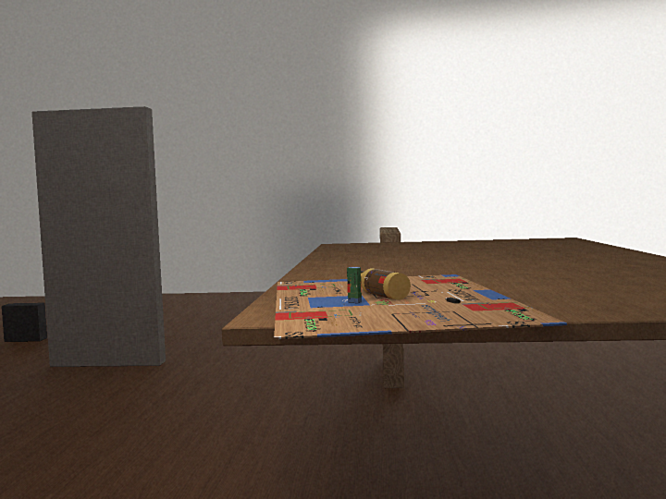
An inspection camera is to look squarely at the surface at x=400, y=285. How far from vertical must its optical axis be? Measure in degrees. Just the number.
90
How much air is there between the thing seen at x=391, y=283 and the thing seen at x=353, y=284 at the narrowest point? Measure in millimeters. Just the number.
41
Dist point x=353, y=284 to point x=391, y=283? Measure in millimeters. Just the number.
66
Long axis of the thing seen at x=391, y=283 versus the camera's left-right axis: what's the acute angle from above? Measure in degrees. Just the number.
63
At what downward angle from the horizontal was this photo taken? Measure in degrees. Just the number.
5
